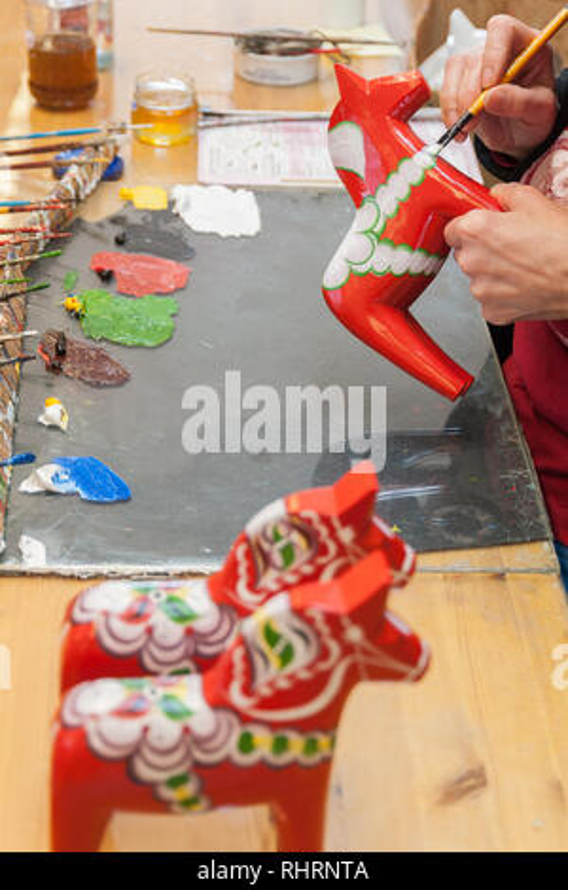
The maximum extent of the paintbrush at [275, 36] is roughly 0.2 m.
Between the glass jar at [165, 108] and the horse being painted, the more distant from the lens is the glass jar.
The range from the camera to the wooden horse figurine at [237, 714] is 0.8 m.
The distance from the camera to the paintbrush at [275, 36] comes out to 1.4 m.
